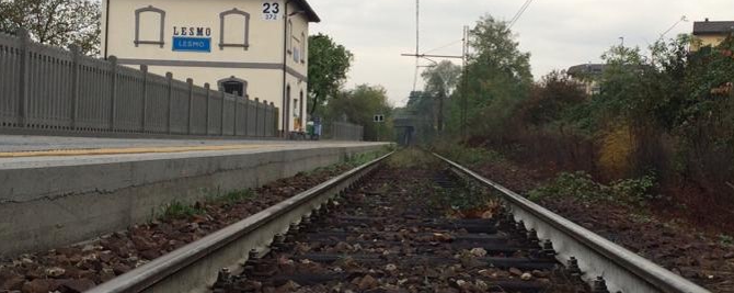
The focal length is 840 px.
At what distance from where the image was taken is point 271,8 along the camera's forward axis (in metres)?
48.9

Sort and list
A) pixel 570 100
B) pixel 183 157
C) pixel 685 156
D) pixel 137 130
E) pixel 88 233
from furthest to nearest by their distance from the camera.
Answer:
1. pixel 570 100
2. pixel 137 130
3. pixel 685 156
4. pixel 183 157
5. pixel 88 233

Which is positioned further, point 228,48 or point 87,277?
point 228,48

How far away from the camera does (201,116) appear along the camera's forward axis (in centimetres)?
2491

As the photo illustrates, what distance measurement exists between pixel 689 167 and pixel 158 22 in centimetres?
4120

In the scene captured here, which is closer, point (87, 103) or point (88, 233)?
point (88, 233)

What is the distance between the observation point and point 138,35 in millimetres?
48611

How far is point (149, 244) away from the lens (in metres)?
6.21

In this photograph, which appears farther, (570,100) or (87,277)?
(570,100)

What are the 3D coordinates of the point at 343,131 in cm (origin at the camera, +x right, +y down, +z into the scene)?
(-213, -141, 7823)

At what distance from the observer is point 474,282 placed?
17.7 feet

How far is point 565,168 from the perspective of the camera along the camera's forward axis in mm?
18319

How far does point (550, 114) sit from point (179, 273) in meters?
25.8

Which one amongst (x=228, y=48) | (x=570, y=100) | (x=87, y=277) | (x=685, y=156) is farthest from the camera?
(x=228, y=48)

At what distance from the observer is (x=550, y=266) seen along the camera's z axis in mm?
6153

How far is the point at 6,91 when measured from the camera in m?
12.9

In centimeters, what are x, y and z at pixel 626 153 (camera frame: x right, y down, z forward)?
(446, 11, 1423)

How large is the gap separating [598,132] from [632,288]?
13.5m

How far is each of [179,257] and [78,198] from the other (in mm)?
1930

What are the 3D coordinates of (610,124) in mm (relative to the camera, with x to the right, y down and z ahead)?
(4905, -444, 16674)

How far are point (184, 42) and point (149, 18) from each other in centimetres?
242

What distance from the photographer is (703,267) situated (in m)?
5.41

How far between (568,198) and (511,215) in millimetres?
2973
